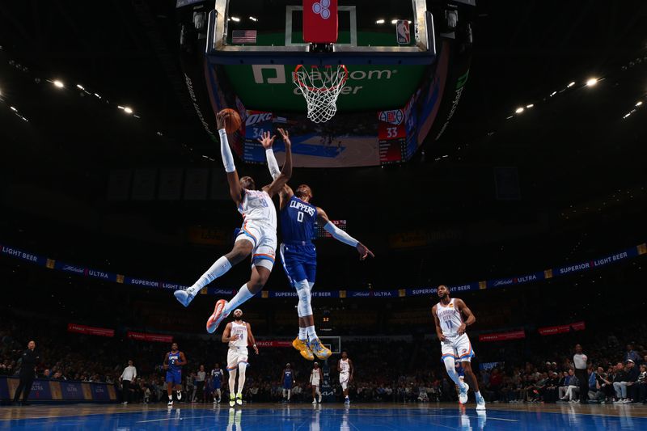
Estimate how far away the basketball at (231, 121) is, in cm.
624.2
